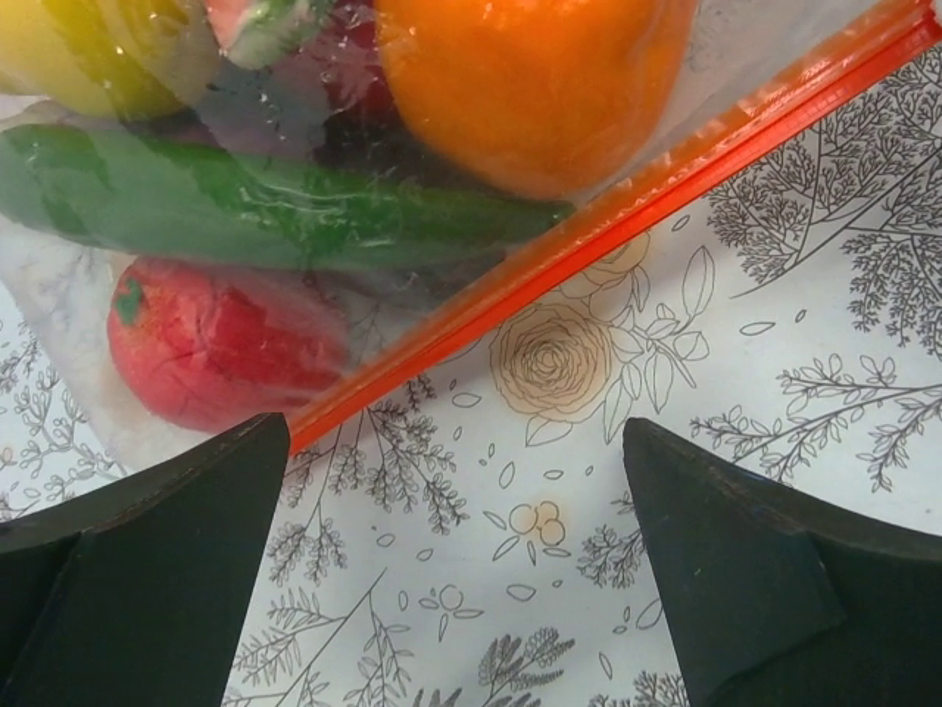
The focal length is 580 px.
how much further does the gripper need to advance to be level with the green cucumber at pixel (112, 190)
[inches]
1.3 inches

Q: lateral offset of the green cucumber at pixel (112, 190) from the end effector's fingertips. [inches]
left: 3.1 inches

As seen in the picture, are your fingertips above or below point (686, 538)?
above

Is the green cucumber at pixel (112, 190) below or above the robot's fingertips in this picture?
above

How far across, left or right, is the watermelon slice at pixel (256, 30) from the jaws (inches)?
left: 1.6 inches

